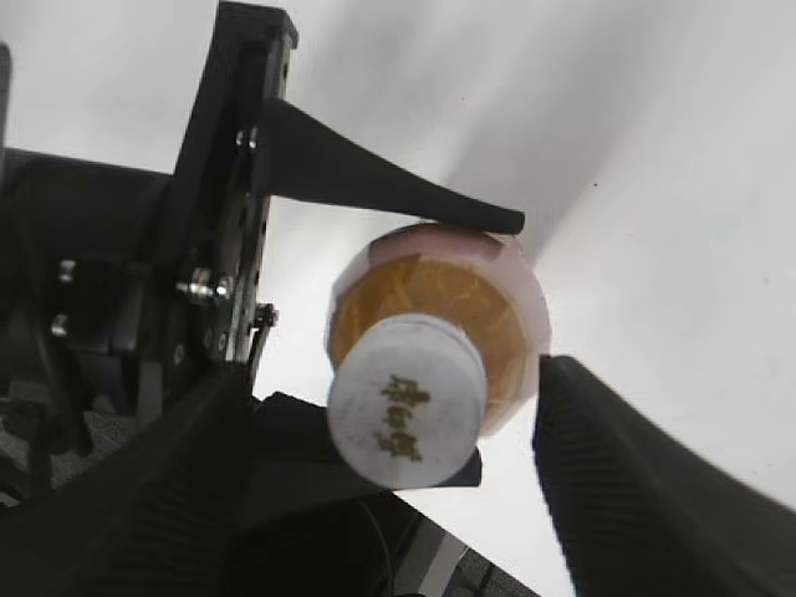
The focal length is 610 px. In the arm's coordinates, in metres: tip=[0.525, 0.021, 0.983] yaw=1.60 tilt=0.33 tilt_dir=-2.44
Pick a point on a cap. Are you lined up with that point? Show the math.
Cap: at (407, 401)
Going straight down, the gripper lands at: (395, 402)
Gap right in the picture: about 0.004 m
Gap up in the picture: about 0.005 m
Picture right, in the arm's axes = (cos(yaw), sin(yaw)) = (cos(1.60), sin(1.60)) = (-0.029, 1.000)
Picture up, in the arm's axes = (-sin(yaw), cos(yaw)) = (-1.000, -0.029)
Move = gap right * picture right + gap up * picture up = 0.004 * (-0.029, 1.000) + 0.005 * (-1.000, -0.029) = (-0.005, 0.004) m
Target = tip + move = (0.525, 0.021) + (-0.005, 0.004) = (0.520, 0.025) m
Distance to move = sqrt((-0.005)^2 + 0.004^2) = 0.006 m
Lined up (within 0.02 m)? 0.006 < 0.02, so yes
